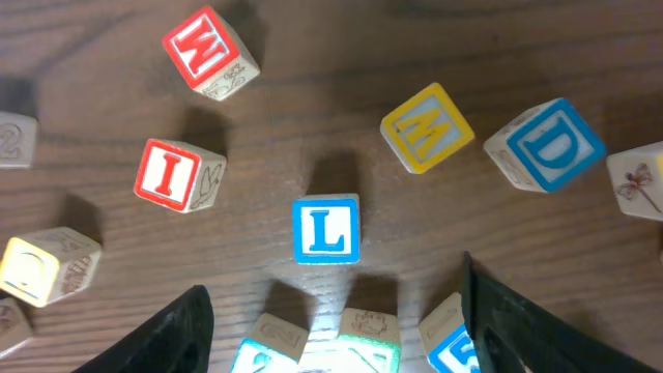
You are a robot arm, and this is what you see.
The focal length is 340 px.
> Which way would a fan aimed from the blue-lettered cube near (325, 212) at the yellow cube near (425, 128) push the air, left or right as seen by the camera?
right
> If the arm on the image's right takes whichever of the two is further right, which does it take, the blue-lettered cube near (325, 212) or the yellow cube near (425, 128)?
the yellow cube
